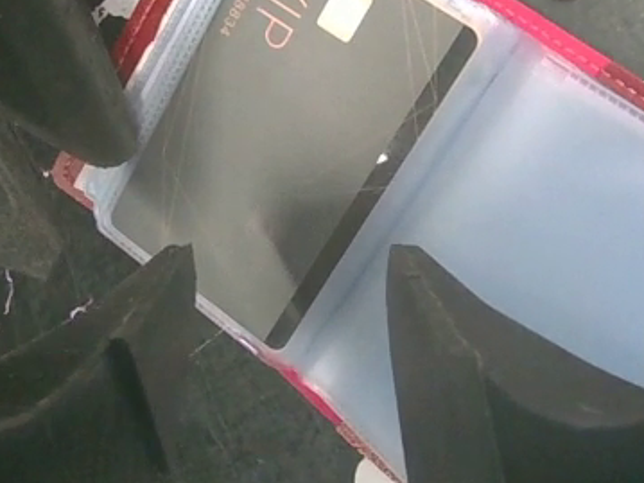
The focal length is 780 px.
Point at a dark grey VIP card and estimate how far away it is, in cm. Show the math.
Position in the image: (332, 58)
Endpoints: (188, 70), (380, 193)
Span in the image = √((380 - 188)² + (193 - 70)²) = 228 px
True span ≈ 5.3 cm
Distance from the camera = focal length · true span / span in the image = 780 · 5.3 / 228 = 18.1 cm
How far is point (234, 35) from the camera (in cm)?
17.5
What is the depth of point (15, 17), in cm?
17.0
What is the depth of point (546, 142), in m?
0.149
